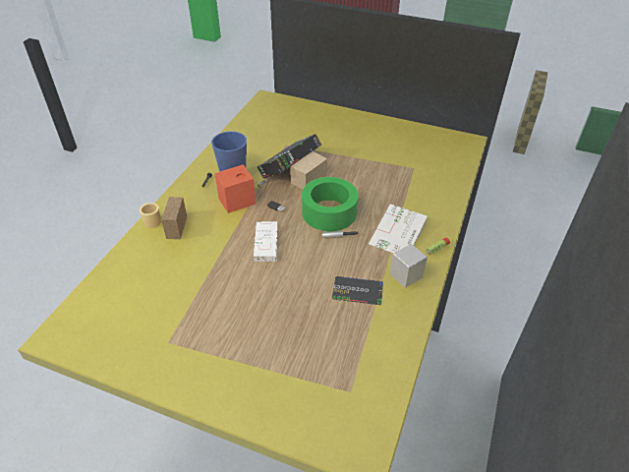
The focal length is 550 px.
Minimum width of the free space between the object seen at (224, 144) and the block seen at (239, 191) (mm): 10 mm
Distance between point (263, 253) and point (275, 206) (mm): 138 mm
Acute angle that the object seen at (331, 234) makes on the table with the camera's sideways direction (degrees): 6 deg
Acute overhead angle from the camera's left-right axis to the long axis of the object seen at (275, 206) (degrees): 34 deg
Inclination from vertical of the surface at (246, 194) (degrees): 0 deg
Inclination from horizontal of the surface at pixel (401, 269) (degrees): 90 deg
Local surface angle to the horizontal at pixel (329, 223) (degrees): 90 deg
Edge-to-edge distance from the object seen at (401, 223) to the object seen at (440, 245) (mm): 26 mm
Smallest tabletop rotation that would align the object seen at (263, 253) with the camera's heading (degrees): 1 deg
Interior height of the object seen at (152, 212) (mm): 34 mm
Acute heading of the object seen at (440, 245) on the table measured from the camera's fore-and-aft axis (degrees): 53 deg
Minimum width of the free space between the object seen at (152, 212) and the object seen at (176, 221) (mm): 19 mm
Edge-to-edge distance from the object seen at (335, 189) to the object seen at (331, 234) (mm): 9 mm
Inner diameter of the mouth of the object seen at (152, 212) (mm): 29 mm
